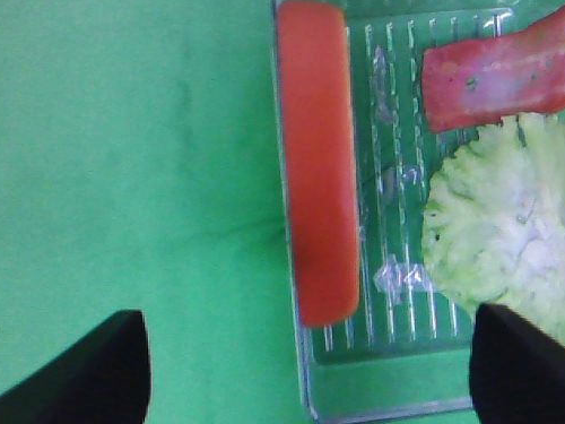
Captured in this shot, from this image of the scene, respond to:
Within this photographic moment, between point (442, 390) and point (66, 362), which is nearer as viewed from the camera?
point (66, 362)

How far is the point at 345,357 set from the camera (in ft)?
0.953

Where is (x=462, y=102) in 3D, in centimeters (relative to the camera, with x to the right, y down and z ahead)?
(9.1, -5.5, 27.7)

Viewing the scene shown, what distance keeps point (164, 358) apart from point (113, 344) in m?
0.194

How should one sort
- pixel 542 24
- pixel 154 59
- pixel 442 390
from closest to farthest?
pixel 542 24, pixel 154 59, pixel 442 390

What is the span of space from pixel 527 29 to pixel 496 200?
8.3 cm

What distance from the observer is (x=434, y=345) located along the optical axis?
29.2 cm

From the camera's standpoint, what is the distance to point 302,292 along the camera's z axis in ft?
0.544

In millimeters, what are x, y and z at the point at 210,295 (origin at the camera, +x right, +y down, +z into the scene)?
(-36, 42, 285)

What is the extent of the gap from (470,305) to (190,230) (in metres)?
0.148

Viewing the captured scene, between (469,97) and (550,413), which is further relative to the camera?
(469,97)

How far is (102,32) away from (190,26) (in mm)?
42

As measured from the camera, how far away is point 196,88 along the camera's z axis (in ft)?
0.904

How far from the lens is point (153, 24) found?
0.272 m

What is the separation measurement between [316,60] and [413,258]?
0.527 feet

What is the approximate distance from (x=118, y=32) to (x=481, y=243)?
0.207 m

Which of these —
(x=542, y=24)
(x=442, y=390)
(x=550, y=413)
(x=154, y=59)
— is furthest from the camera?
(x=442, y=390)

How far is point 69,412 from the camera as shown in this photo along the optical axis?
3.36 inches

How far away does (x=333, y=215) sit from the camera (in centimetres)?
15.7

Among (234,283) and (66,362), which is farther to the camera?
(234,283)

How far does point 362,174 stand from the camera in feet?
0.923

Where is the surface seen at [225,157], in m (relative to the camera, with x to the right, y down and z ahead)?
(-0.028, -0.027, 0.279)

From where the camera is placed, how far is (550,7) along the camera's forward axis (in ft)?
0.820
